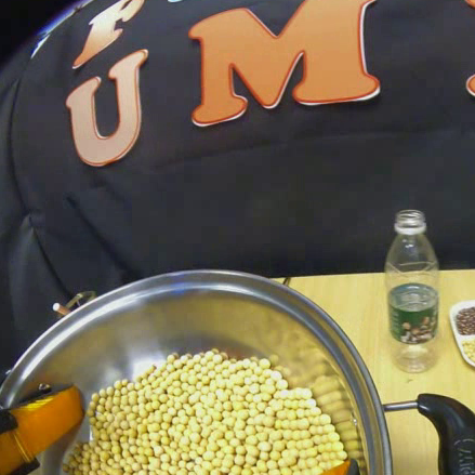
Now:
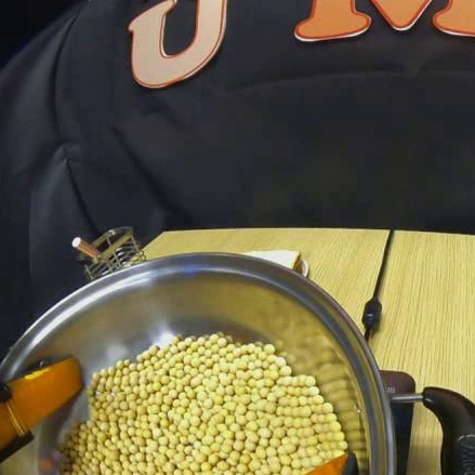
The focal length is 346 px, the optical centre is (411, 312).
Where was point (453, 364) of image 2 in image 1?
hidden
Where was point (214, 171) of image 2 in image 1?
[152, 236]
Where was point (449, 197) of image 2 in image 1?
[330, 242]
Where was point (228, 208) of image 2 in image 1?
[166, 264]
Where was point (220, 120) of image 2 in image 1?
[150, 195]
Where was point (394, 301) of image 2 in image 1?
hidden
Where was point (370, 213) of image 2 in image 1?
[271, 261]
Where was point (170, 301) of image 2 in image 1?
moved
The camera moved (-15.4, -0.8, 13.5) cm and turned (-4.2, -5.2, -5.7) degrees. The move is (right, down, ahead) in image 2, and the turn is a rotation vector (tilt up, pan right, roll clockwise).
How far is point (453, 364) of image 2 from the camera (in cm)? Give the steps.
In image 1: hidden, so can't triangulate
Depth ≈ 34.7 cm
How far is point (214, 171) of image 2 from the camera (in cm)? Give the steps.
In image 1: (152, 236)
Lens distortion: too large to triangulate
Depth ≈ 50.7 cm
